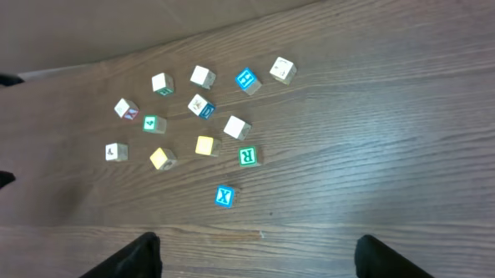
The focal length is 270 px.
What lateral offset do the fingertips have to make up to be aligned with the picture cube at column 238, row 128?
4.6 cm to the left

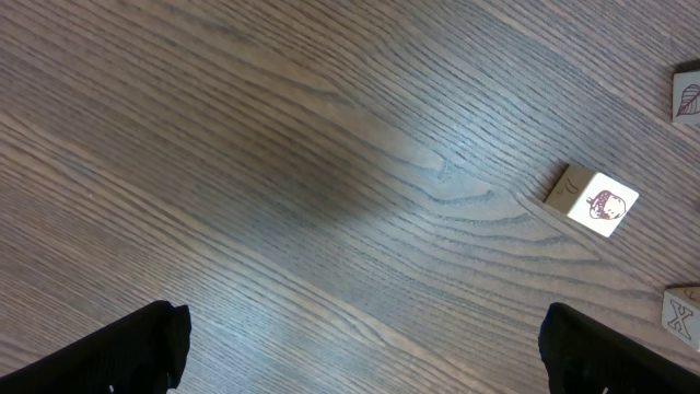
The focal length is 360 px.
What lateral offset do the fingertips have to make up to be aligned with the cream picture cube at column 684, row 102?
20.1 cm to the right

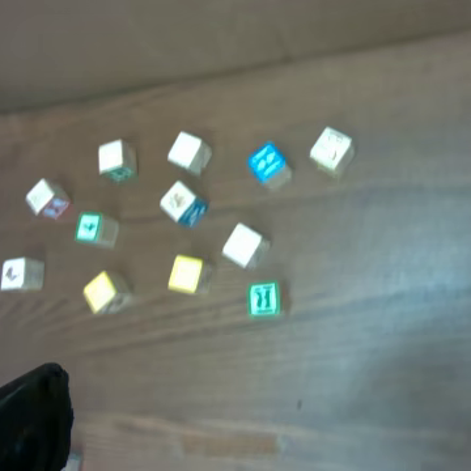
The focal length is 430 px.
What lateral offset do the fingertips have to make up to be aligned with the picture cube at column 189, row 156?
10.9 cm to the left

